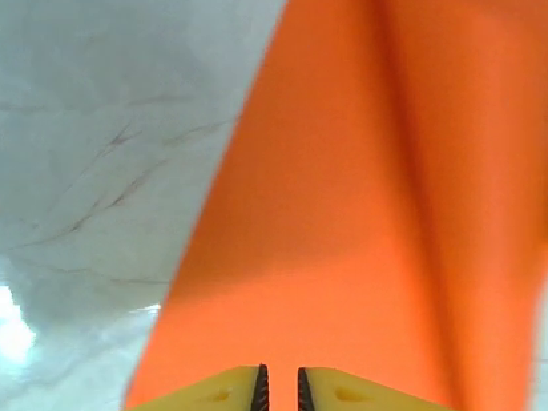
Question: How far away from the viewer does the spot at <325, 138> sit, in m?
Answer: About 0.110 m.

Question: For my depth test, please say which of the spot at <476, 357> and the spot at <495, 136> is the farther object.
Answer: The spot at <476, 357>.

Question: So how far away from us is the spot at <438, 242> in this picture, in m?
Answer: About 0.126 m.

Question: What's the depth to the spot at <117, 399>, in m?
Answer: About 0.115 m.

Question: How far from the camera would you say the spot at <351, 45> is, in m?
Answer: About 0.105 m.

